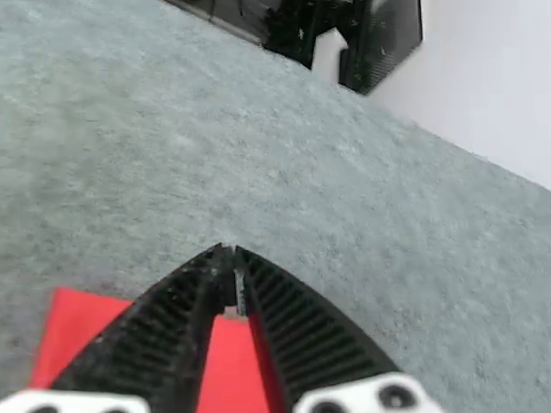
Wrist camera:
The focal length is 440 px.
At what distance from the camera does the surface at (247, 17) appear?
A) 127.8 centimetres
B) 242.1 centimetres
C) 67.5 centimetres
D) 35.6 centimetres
A
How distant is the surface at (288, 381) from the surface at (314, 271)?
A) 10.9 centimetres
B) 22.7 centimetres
B
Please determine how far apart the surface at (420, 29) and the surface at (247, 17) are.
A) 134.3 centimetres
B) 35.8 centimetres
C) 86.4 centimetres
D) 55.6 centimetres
D
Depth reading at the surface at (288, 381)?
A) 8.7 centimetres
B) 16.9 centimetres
A
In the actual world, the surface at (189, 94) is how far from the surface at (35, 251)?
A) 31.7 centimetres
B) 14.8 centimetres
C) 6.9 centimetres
B
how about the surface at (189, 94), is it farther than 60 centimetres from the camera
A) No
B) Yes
A
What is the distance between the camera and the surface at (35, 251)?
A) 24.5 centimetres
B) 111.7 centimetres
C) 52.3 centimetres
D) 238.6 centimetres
A
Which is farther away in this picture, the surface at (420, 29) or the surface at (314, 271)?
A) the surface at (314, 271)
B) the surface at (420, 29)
B
